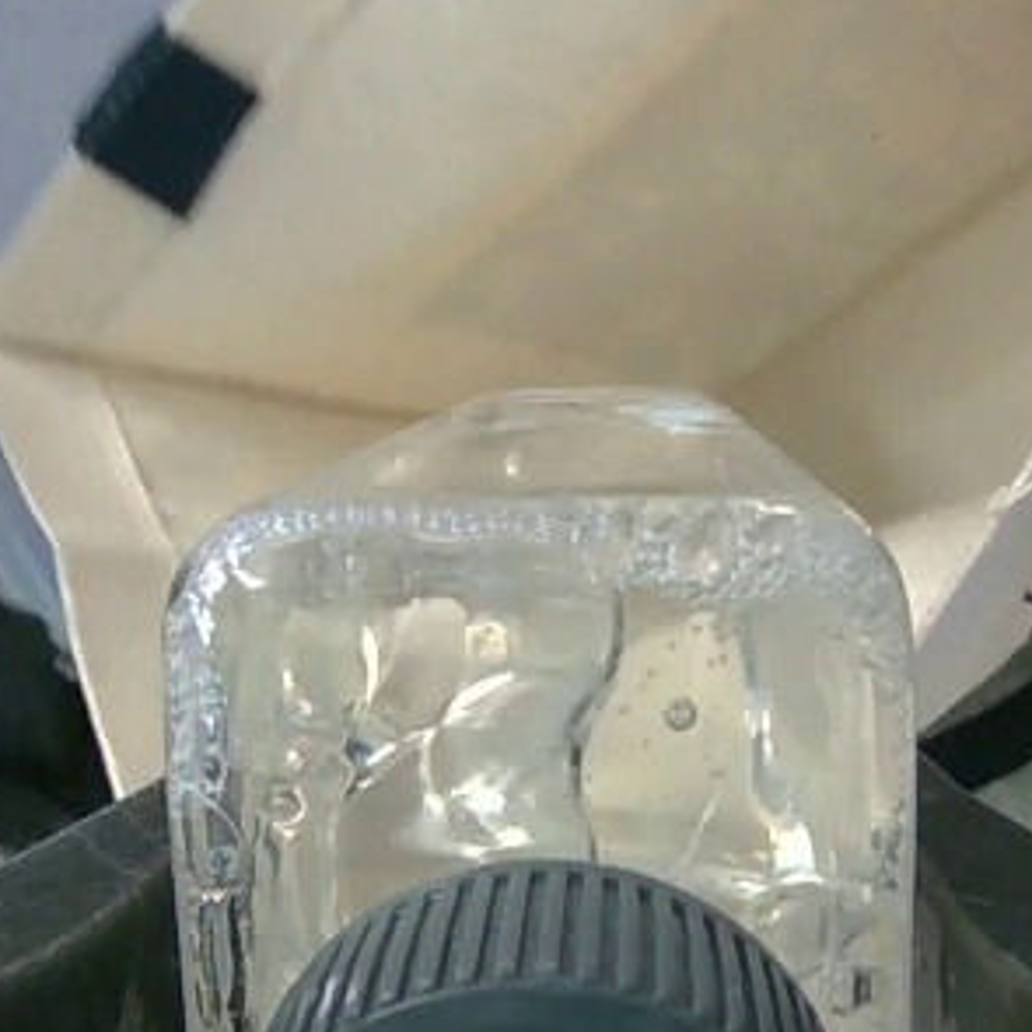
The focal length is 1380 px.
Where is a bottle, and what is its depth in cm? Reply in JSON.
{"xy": [543, 697], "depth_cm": 8.6}
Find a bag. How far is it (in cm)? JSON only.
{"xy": [732, 54], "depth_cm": 36.0}
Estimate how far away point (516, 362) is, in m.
0.435
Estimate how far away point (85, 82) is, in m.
0.722
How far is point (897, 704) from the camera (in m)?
0.089
